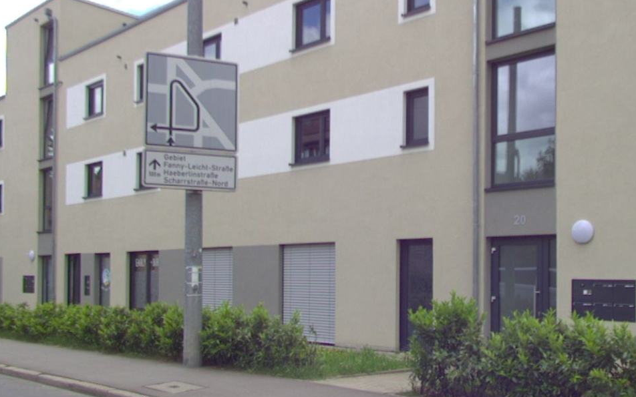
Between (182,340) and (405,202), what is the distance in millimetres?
5631

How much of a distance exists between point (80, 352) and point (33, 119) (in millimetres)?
17511

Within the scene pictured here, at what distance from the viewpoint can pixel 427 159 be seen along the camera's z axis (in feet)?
46.2

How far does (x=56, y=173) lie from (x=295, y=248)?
46.0ft

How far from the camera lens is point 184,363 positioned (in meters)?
11.3

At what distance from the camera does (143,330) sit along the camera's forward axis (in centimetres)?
1254

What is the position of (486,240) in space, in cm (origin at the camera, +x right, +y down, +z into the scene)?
(331, 80, 1288)

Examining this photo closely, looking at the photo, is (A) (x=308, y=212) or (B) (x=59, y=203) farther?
(B) (x=59, y=203)

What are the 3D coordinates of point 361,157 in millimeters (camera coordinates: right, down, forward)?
(1019, -907, 15514)

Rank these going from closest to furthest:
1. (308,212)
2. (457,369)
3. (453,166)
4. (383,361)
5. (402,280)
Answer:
1. (457,369)
2. (383,361)
3. (453,166)
4. (402,280)
5. (308,212)

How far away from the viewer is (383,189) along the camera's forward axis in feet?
49.0

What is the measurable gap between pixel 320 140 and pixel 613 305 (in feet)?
27.1

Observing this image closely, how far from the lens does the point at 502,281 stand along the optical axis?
42.0 ft

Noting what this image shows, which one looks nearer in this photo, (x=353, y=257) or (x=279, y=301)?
(x=353, y=257)

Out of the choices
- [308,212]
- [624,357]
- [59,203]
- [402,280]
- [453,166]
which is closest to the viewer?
[624,357]

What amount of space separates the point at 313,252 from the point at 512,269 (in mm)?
5409

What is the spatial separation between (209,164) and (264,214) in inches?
266

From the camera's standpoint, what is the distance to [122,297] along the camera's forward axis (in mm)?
22887

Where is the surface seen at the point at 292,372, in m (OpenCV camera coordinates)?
(-0.39, 2.63, 10.19)

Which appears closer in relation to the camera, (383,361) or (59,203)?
(383,361)

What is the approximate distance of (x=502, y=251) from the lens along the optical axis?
42.1 feet

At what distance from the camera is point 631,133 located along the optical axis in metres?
11.0

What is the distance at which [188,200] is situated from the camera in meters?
20.5
